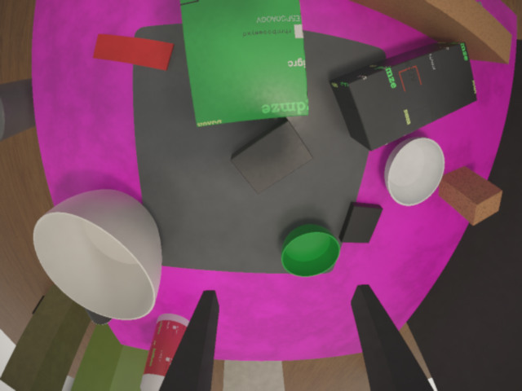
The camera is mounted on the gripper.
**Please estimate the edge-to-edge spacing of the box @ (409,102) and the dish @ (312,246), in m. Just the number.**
0.110

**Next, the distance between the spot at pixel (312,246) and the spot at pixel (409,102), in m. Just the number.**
0.213

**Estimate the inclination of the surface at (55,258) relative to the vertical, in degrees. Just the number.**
6

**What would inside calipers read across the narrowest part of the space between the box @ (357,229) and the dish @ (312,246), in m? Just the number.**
0.010

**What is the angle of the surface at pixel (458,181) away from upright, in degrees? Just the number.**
0

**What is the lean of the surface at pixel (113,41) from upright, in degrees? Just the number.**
90

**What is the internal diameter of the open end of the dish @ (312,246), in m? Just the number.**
0.072

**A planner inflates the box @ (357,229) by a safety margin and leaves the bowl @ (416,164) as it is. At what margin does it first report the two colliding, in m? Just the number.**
0.022

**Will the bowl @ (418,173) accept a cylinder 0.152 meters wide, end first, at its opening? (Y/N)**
N

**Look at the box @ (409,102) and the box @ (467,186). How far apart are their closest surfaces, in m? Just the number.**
0.113

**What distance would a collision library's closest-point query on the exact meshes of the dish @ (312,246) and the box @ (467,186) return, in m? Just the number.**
0.177

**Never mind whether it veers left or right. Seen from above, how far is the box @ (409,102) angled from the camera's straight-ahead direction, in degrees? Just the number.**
67

